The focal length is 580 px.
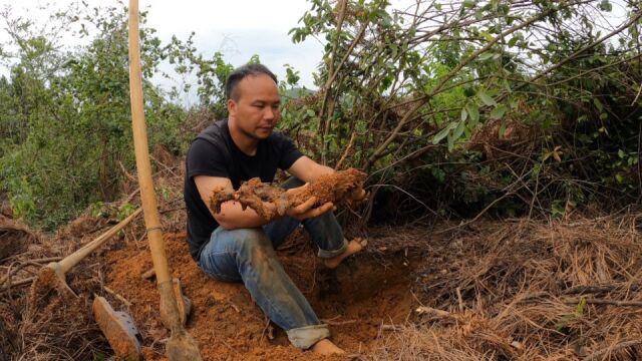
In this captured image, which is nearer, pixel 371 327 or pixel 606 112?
pixel 371 327

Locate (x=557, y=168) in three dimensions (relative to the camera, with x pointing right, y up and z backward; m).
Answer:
(1.58, 0.08, -3.89)

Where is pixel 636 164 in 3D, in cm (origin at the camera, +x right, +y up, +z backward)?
(201, 10, -371)

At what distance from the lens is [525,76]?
3.42m

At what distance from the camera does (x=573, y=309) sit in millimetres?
2385

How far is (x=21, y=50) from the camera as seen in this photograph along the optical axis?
20.4ft

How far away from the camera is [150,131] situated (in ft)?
20.5

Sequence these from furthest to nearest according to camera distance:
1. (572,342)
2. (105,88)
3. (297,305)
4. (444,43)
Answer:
1. (105,88)
2. (444,43)
3. (297,305)
4. (572,342)

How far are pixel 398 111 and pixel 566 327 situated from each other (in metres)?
1.90

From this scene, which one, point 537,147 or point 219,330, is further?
point 537,147

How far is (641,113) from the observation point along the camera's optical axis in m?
3.78

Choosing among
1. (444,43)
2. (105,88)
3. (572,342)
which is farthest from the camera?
(105,88)

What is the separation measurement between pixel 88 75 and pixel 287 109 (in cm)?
265

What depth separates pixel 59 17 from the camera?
6164 millimetres

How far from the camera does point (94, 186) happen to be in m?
5.96

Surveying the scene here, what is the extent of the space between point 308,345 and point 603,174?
2403mm

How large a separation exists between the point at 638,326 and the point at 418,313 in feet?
3.47

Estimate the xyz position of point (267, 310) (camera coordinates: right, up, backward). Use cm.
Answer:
(-25, -61, -276)

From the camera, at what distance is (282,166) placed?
3.25 m

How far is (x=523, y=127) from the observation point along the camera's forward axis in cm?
397

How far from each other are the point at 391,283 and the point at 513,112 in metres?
1.33

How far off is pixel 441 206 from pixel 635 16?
1599mm

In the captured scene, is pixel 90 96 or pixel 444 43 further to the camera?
pixel 90 96
